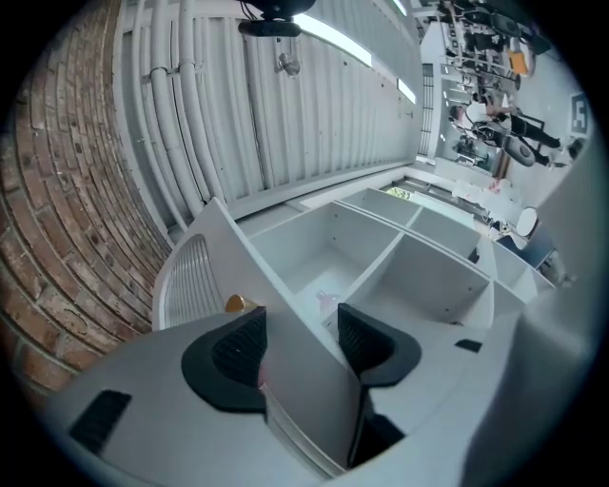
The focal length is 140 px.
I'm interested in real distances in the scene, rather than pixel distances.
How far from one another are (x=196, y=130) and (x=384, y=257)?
1020mm

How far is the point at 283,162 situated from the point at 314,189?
0.469 meters

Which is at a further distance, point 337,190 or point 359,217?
point 337,190

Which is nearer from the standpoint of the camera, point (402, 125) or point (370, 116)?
point (370, 116)

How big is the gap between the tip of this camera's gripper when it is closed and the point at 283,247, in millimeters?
432

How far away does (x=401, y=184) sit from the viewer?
285.6 cm

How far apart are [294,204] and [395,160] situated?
11.272ft

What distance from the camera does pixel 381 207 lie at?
0.706 metres

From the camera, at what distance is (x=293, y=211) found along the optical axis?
4.309 feet

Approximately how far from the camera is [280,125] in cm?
117.5

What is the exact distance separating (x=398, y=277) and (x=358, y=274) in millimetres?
167

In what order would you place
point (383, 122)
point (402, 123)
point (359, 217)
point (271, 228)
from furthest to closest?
1. point (402, 123)
2. point (383, 122)
3. point (359, 217)
4. point (271, 228)

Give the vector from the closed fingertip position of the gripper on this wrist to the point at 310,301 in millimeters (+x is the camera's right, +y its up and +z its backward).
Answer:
(15, -176, -402)

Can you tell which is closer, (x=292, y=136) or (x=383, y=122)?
(x=292, y=136)

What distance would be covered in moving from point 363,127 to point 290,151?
4.895 feet

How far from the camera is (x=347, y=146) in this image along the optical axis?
1885 mm

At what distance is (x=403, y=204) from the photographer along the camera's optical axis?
0.598m

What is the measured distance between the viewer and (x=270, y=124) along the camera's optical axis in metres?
1.107

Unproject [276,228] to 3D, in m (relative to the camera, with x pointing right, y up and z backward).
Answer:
(-0.096, 0.038, -0.478)

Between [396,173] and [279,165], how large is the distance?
290.4cm

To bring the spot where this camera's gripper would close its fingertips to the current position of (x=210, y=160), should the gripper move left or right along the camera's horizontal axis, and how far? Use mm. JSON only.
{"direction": "left", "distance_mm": 554}

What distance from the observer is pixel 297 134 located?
1.337m

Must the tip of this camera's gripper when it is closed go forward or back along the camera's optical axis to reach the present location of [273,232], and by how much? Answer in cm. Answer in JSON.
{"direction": "forward", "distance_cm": 36.6}

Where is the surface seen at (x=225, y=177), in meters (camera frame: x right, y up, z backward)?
(-0.697, 0.550, -1.105)

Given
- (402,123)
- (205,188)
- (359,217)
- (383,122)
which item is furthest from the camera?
(402,123)

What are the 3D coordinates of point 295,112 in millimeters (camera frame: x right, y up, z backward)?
(-94, 1315, -1188)

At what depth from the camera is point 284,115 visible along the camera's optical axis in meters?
1.137
